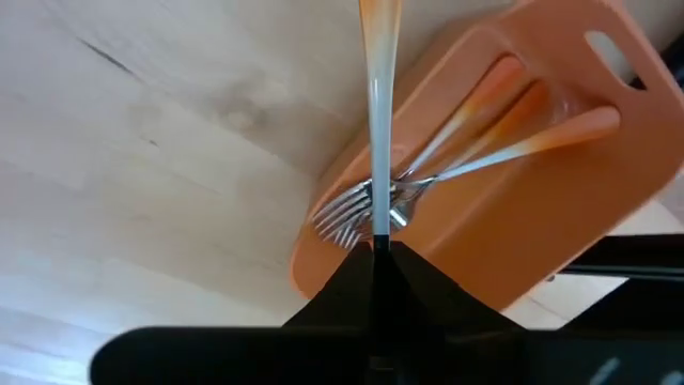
What is the distance between the camera and the point at (145, 195)? (Unit: m) Number only.
0.248
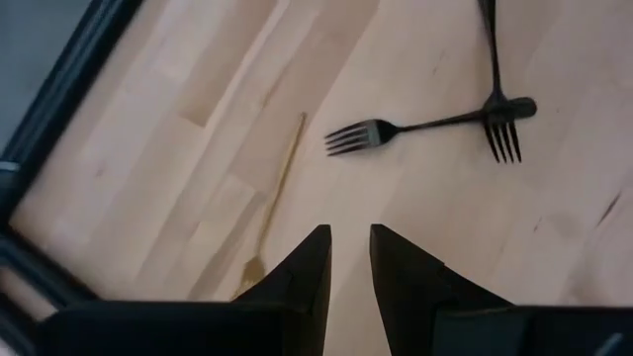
What is the distance between the camera and the point at (77, 257)? (Unit: m) Number only.
0.322
